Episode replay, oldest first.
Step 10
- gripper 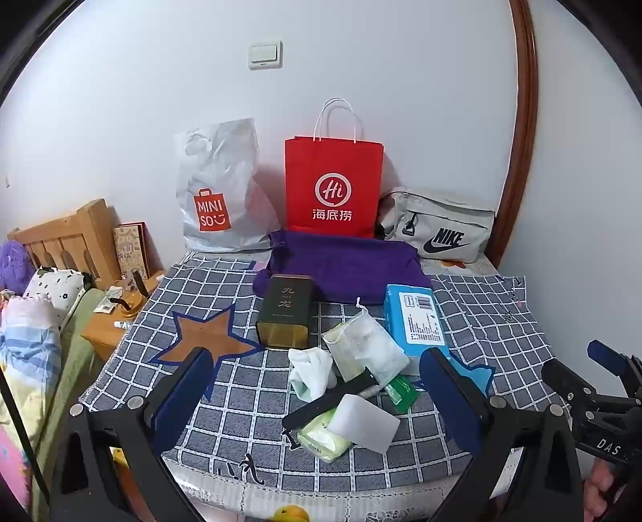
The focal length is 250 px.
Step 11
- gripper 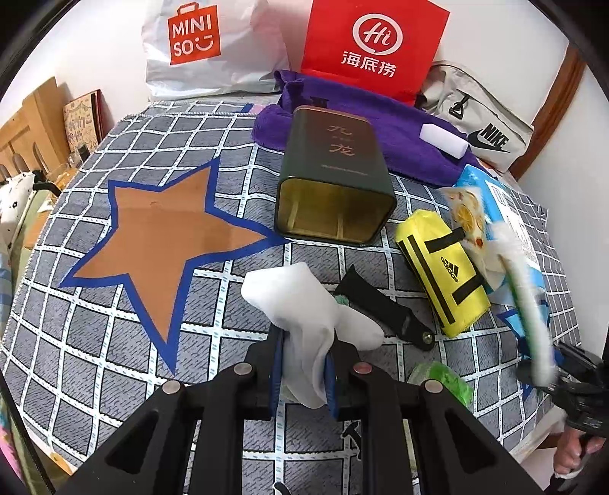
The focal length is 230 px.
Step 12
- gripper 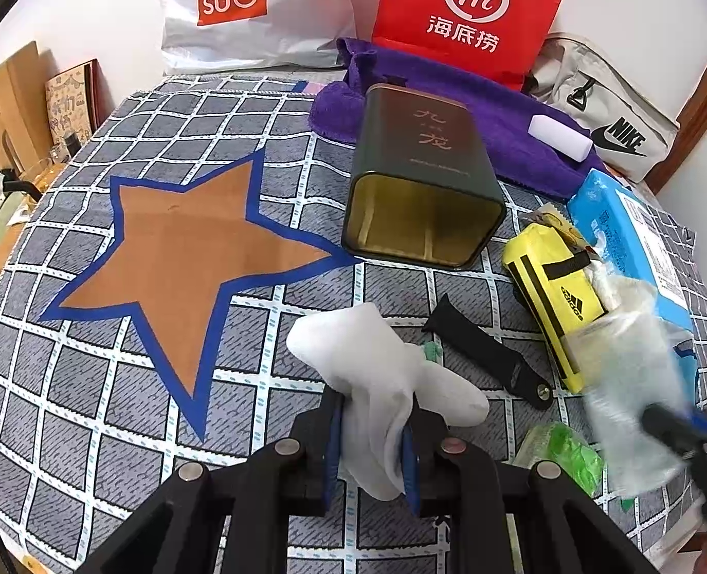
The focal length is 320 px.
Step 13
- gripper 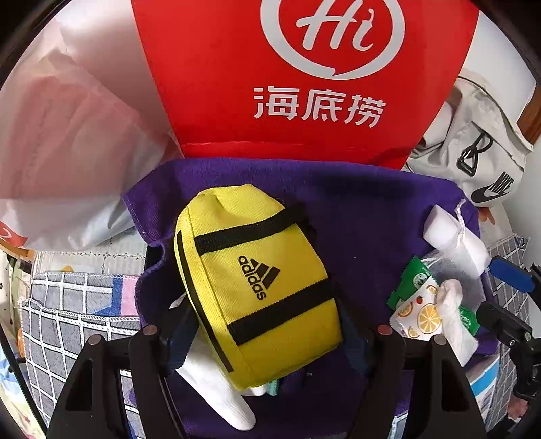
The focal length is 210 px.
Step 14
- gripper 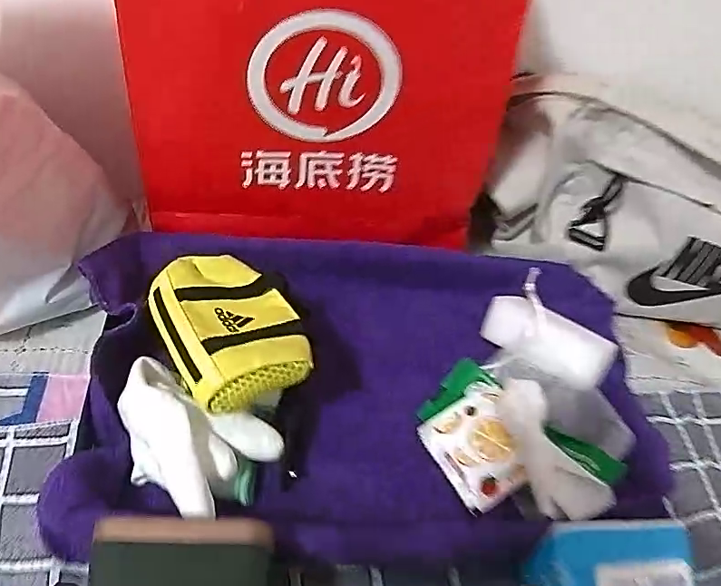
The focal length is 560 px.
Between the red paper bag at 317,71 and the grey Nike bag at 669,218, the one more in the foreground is the red paper bag.
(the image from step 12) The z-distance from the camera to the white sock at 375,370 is 95 mm.
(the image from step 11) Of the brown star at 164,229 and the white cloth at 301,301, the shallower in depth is the white cloth.
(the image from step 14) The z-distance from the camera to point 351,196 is 367 mm.
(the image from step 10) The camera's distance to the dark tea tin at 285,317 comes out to 357 mm.
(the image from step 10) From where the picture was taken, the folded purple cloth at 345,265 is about 572 mm away.
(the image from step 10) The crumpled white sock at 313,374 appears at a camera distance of 301 mm.
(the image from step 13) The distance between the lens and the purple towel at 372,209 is 184 mm.
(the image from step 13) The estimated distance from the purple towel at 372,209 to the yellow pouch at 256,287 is 147 mm.
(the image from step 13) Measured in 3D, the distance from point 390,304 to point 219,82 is 212 mm.
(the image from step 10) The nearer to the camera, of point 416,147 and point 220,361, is point 220,361.
